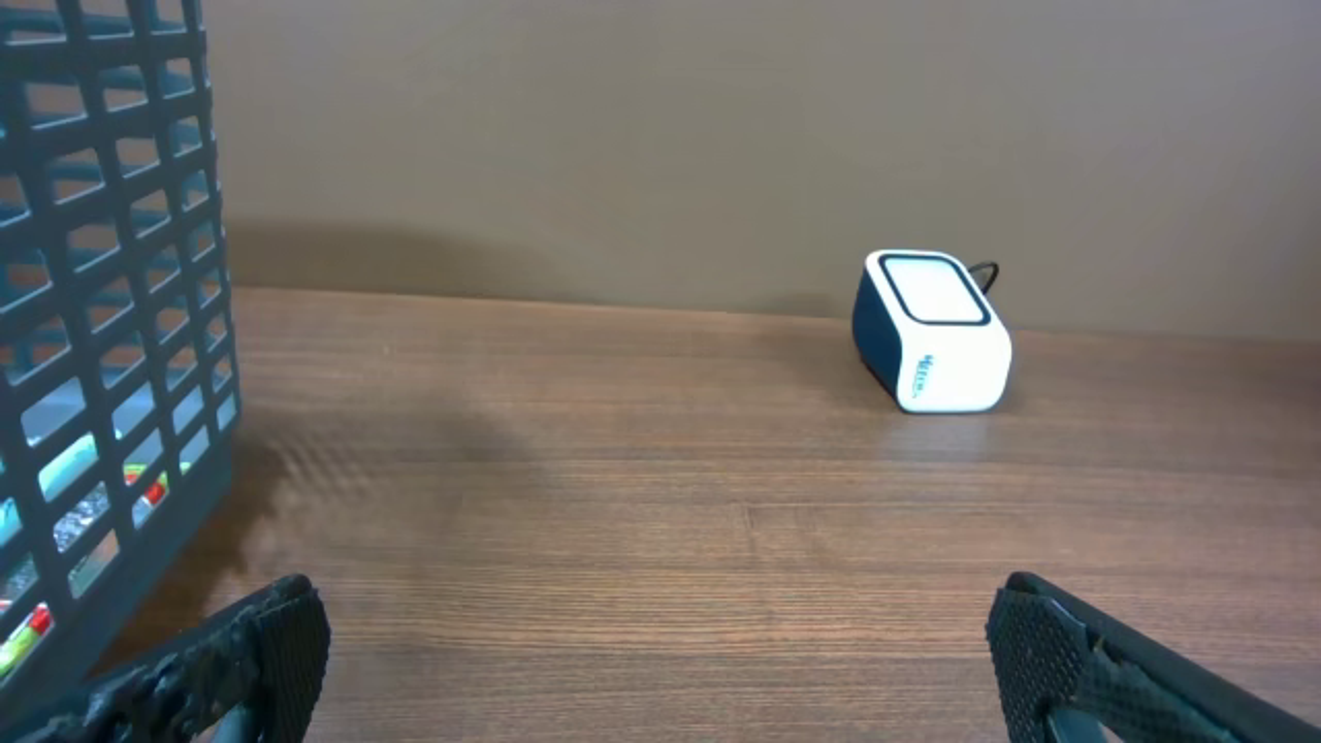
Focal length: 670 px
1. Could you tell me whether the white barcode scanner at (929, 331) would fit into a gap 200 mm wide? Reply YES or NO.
YES
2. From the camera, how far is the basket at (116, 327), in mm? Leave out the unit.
258
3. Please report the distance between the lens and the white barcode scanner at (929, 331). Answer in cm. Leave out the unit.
48.0
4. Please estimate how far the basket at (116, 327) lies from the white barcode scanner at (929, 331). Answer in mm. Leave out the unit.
462
